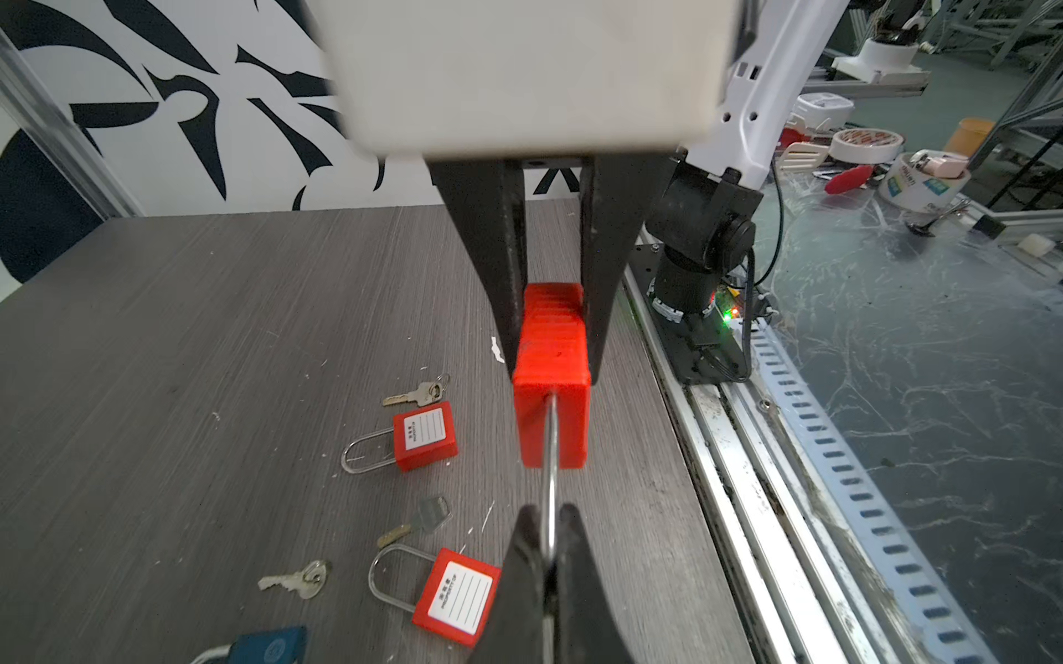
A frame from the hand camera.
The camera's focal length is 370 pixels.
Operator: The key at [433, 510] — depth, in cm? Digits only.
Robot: 27.2
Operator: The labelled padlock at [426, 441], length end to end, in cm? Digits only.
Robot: 9.6
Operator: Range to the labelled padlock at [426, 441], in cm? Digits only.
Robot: 28.9
